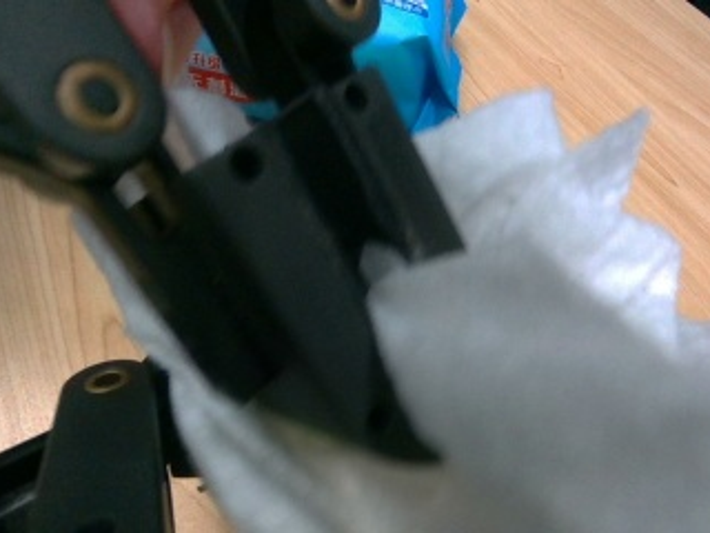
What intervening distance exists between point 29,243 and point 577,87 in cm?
29.9

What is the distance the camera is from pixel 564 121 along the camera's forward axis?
0.893ft

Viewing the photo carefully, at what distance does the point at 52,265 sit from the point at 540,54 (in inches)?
11.66

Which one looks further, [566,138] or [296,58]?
[566,138]

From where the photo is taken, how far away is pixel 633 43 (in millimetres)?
337

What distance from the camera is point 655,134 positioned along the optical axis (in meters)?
0.283

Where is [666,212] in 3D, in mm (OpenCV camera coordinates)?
(161, -28, 248)

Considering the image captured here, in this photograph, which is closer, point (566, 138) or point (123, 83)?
point (123, 83)

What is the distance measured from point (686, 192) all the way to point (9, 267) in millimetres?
317

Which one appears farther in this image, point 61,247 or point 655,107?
point 655,107

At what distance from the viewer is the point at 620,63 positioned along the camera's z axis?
319 mm

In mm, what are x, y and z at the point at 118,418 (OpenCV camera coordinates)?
(-32, 20, 64)

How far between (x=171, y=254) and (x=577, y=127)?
0.909 feet

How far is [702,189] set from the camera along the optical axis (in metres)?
0.264

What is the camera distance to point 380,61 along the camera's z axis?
0.190 metres

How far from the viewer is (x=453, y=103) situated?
8.19 inches

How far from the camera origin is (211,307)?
0.051 meters
